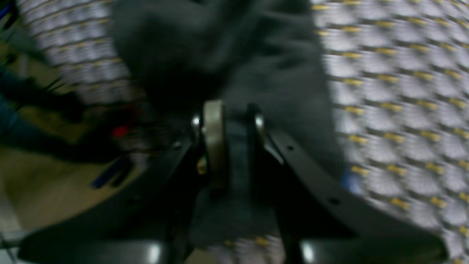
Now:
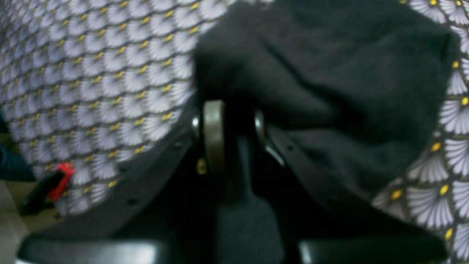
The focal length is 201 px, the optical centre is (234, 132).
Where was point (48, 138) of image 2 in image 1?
[111, 83]
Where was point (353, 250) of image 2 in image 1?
on the gripper
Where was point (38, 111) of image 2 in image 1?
[101, 58]
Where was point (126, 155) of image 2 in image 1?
hidden
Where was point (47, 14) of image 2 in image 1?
out of view
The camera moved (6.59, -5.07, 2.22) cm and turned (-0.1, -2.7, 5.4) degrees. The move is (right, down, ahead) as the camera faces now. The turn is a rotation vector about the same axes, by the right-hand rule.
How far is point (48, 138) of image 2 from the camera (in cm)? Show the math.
Same point in image 1: (111, 83)
Lens distortion: small
With the camera's turn undone = (111, 83) rotated by (0.1, 2.7, -5.4) degrees = (120, 95)
Shift in x = 120 - 48 = 72 px
Pixels from centre = 120 - 234 = -114 px
Depth = (focal length * move right - pixels from centre * move ahead) / shift = (201 * 6.59 - (-114) * 2.22) / 72 = (1324.59 - (-253.08)) / 72 = 1577.67 / 72 = 21.9 cm
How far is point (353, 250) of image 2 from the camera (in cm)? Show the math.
Same point in image 1: it moves with the camera, so can't triangulate
Depth by eye ≈ 3.8 cm
